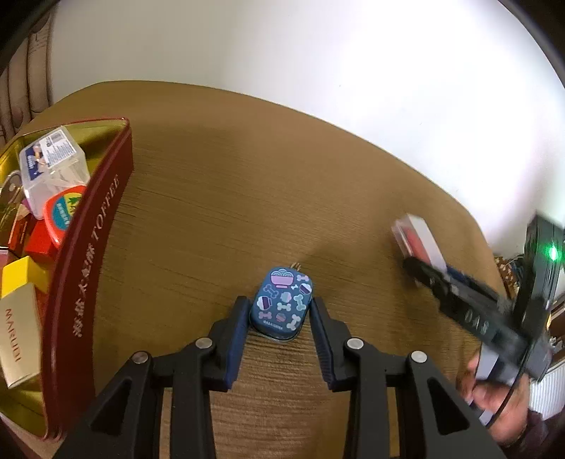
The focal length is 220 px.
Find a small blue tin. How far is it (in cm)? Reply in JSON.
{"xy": [281, 303], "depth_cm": 10.7}
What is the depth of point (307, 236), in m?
0.20
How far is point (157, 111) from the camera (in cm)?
26.0
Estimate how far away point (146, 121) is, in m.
0.24
